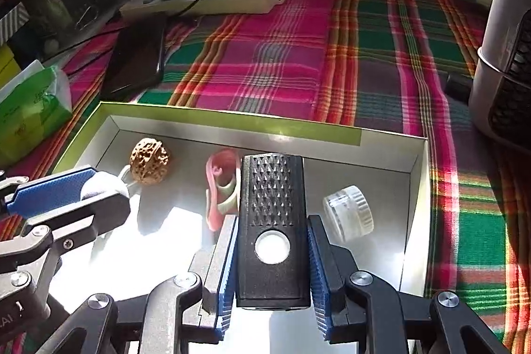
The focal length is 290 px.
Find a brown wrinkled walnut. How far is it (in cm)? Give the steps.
Pixel: (148, 162)
Opposite edges: (143, 185), (154, 138)
Apparent size = √((154 − 143)² + (185 − 138)²) = 48 px
True size ≈ 3.2 cm
Distance = focal length × true size ÷ apparent size = 290 × 3.2 ÷ 48 = 19.3 cm
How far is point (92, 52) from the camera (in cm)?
35.7
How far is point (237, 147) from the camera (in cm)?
20.1
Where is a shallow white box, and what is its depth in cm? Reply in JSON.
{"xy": [412, 212], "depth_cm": 14.4}
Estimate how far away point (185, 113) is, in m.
0.188
